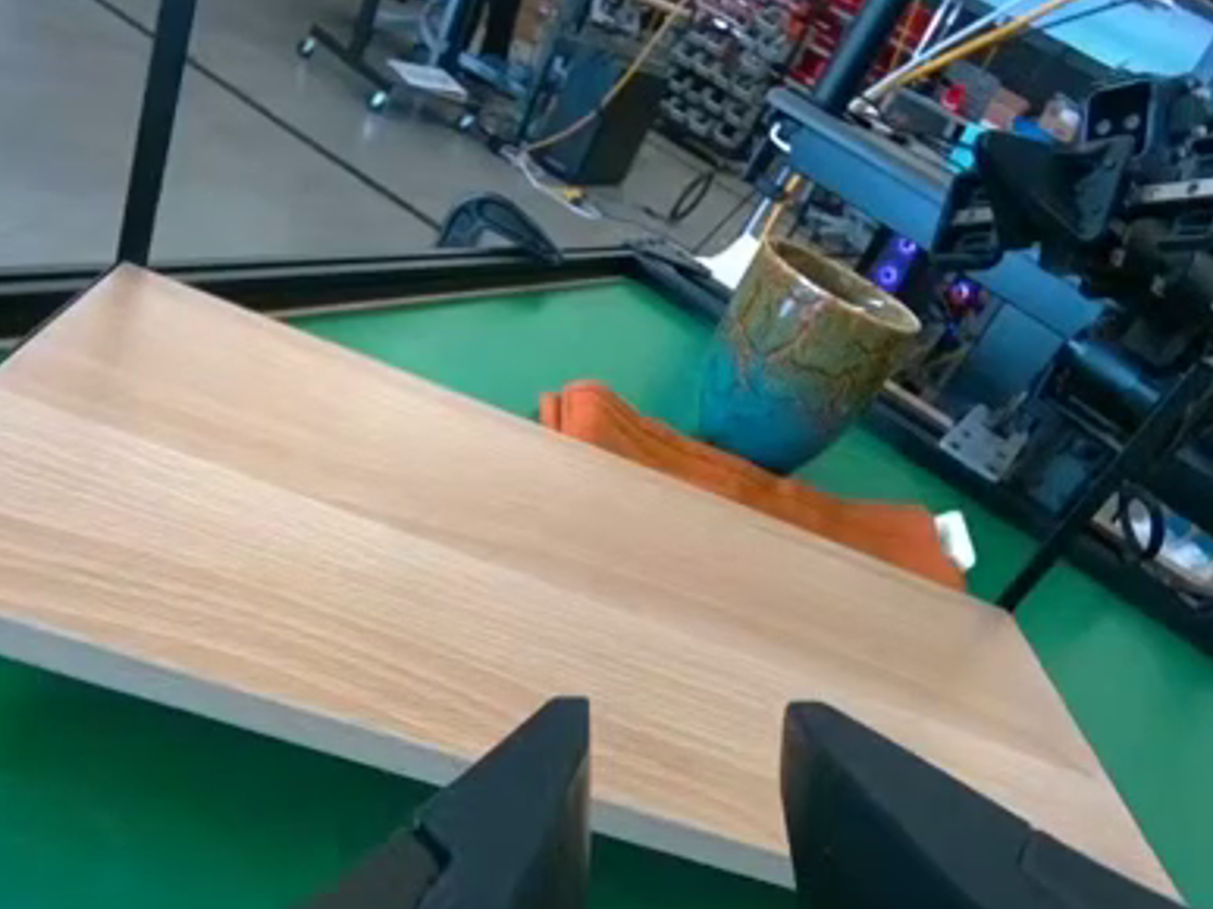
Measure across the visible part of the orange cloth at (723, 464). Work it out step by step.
True size ~ 24.3 cm
Opposite edges: (550, 395), (946, 553)
Apparent size = sqrt((946 - 550)**2 + (553 - 395)**2) = 426 px
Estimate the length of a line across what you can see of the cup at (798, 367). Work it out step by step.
True size ~ 10.2 cm
Opposite edges: (721, 325), (867, 404)
Apparent size = sqrt((867 - 721)**2 + (404 - 325)**2) = 166 px
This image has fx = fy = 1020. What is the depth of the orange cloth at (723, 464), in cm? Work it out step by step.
Distance = focal length * true size / apparent size = 1020 * 24.3 / 426 = 58.2 cm
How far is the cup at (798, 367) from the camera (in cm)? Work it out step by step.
Distance = focal length * true size / apparent size = 1020 * 10.2 / 166 = 62.7 cm
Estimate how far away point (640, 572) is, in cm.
37.9
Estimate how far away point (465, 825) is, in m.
0.07
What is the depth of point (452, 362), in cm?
58.4
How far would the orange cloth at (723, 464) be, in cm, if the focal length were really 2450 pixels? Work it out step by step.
Distance = focal length * true size / apparent size = 2450 * 24.3 / 426 = 139.8 cm
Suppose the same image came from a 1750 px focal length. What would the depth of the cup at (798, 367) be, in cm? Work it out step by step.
Distance = focal length * true size / apparent size = 1750 * 10.2 / 166 = 107.5 cm
